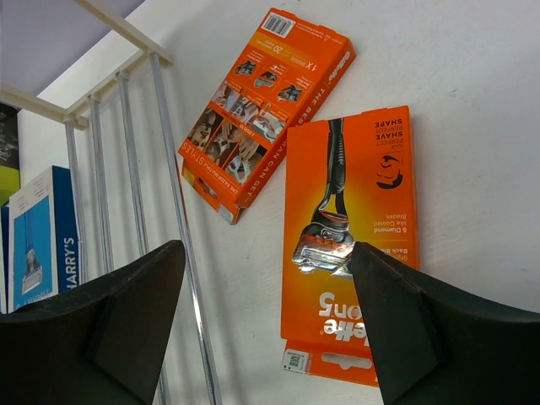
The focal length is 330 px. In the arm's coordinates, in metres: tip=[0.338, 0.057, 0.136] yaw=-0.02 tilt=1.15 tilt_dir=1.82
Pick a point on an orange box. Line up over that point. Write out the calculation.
Orange box: at (355, 196)
Spot straight below the gripper: (342, 254)
Error right in the image ≈ 0.012 m
Error up in the image ≈ 0.043 m
Image right, in the arm's axes = (cos(yaw), sin(yaw)) = (cos(-0.02), sin(-0.02)) = (1.000, -0.020)
Image up, in the arm's axes = (-sin(yaw), cos(yaw)) = (0.020, 1.000)
Move = error right · image right + error up · image up = 0.012 · (1.000, -0.020) + 0.043 · (0.020, 1.000) = (0.013, 0.043) m
New position = tip + move = (0.338, 0.057) + (0.013, 0.043) = (0.351, 0.100) m
Distance to move = √(0.013² + 0.043²) = 0.045 m
Lined up to begin with (within 0.02 m)? 0.045 ≥ 0.02, so no
